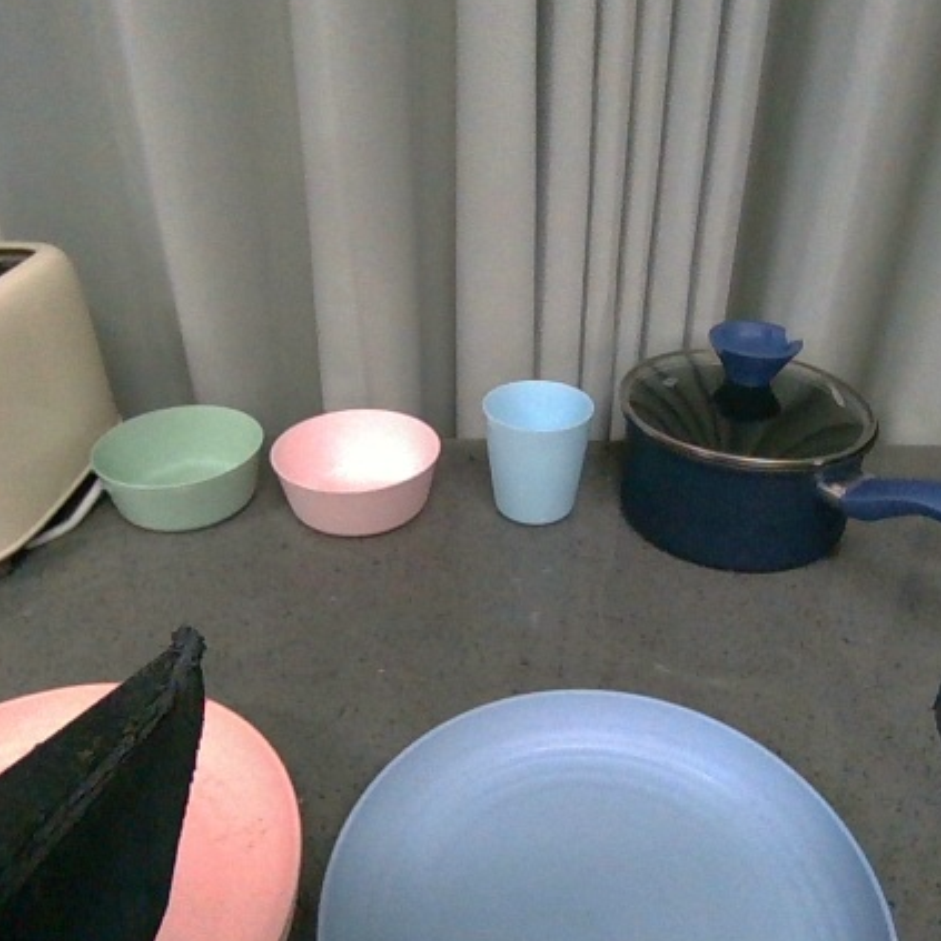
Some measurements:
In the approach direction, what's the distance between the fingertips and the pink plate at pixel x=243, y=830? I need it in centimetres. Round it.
17 cm
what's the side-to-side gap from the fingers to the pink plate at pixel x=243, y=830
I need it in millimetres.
left: 115 mm
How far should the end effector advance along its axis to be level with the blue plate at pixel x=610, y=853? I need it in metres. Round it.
0.18 m
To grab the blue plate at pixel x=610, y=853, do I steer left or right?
right
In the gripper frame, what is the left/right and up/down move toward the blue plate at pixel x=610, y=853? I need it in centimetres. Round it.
right: 4 cm, down: 27 cm
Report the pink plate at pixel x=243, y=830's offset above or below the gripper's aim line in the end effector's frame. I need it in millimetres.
down: 252 mm
